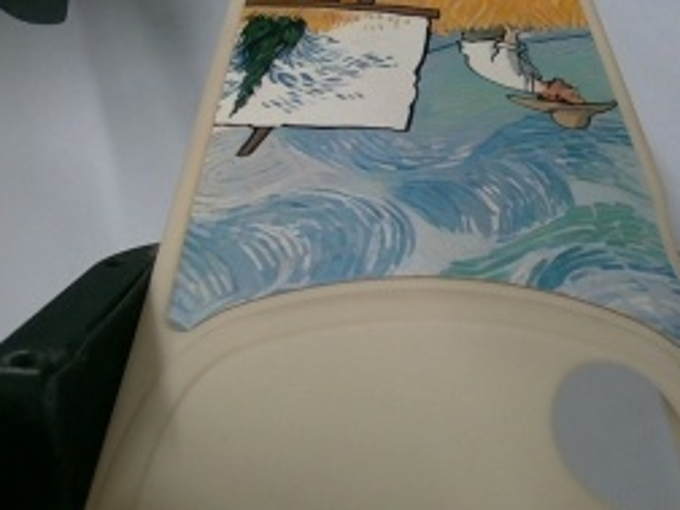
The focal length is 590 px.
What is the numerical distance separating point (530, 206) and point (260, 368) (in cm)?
4.3

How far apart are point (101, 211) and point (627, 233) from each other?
0.186 metres

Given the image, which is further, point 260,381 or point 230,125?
point 230,125

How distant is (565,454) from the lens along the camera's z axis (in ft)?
0.216

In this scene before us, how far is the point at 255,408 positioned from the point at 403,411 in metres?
0.017

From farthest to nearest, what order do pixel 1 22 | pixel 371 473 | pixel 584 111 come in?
pixel 1 22 → pixel 584 111 → pixel 371 473

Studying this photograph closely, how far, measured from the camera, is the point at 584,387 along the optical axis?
69 millimetres

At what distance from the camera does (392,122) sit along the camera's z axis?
92 mm

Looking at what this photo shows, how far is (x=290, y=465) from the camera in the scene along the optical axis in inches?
2.63

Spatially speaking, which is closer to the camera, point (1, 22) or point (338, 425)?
point (338, 425)

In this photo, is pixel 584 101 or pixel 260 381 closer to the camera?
pixel 260 381

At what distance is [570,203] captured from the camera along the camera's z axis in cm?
8.2

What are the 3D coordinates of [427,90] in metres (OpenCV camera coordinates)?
(0.015, -0.027, 0.095)

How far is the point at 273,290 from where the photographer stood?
0.256 feet

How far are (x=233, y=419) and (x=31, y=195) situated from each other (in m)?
0.190

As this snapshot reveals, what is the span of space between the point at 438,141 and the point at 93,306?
5.4 cm

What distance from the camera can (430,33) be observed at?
10.4cm

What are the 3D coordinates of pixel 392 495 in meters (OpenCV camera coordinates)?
(0.006, 0.026, 0.065)

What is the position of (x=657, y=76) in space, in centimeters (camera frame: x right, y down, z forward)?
(11.5, -6.4, 20.3)

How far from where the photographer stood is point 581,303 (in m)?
0.074

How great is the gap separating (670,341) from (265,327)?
0.051 metres

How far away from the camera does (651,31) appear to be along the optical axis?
211mm

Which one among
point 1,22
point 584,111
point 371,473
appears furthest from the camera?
point 1,22
